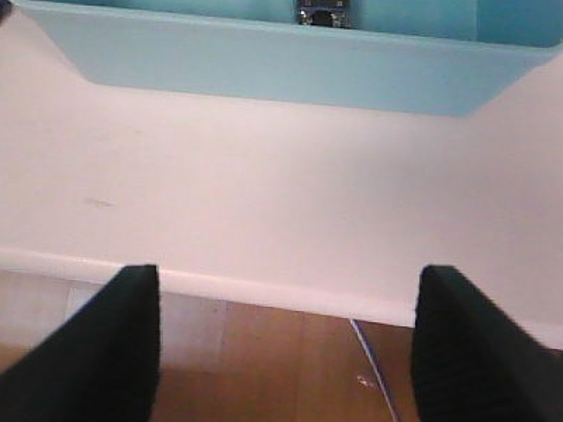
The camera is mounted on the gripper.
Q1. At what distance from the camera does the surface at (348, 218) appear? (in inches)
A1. about 14.3 in

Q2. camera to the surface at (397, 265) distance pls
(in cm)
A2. about 36.0 cm

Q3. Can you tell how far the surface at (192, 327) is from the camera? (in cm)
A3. about 111.1 cm

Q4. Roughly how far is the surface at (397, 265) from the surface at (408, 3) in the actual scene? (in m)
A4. about 0.151 m

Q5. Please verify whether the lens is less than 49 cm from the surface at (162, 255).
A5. yes

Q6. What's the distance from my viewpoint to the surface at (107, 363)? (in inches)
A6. about 3.5 in

